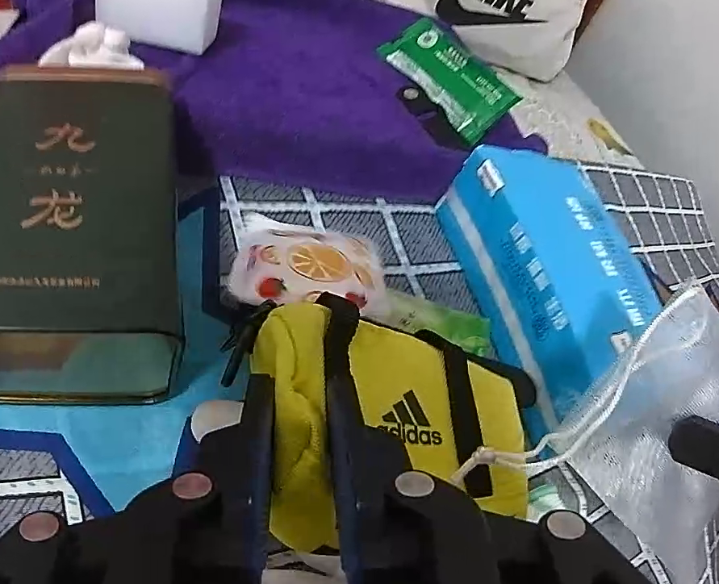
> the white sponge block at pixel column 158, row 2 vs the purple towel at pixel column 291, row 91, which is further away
The purple towel.
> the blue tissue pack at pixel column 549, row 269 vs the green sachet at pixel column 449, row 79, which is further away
The green sachet.
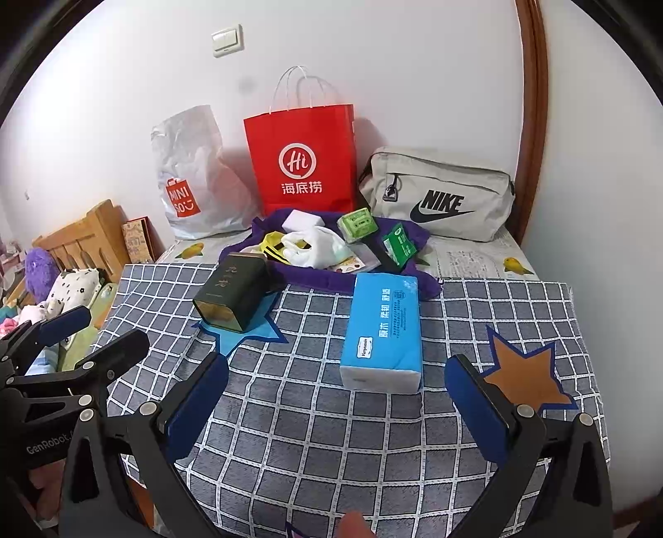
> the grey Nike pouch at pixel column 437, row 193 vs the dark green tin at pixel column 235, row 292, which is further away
The grey Nike pouch.
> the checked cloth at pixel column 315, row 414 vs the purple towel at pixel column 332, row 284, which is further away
The purple towel.
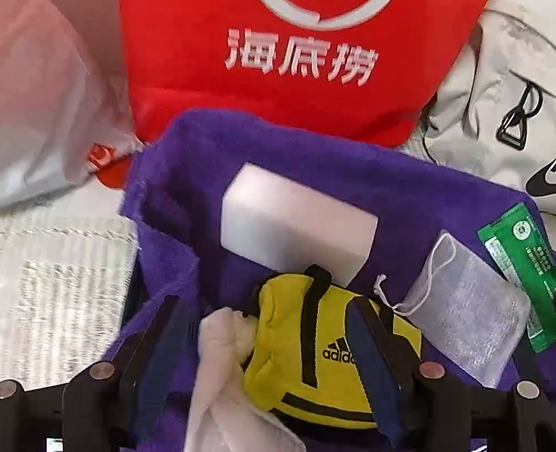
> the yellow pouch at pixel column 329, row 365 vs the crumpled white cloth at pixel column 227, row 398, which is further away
The yellow pouch.
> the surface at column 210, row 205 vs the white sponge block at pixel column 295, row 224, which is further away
The surface at column 210, row 205.
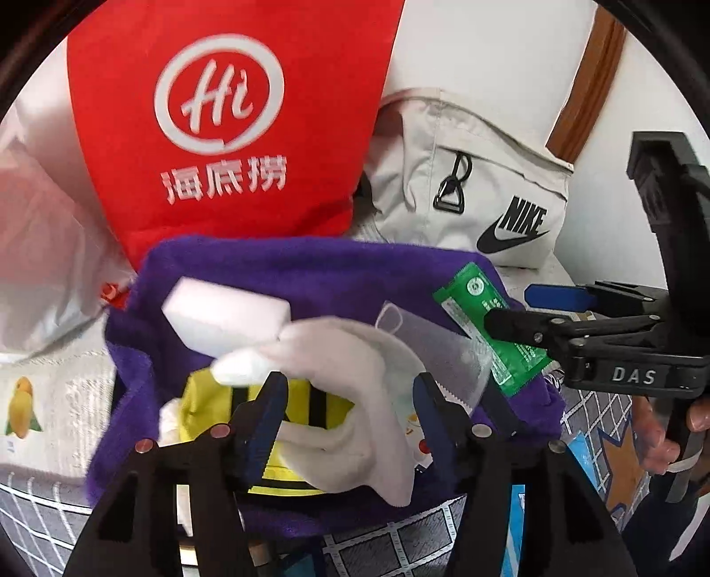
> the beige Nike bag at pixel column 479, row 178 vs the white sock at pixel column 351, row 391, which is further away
The beige Nike bag.
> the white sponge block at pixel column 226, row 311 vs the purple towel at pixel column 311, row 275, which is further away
The purple towel.
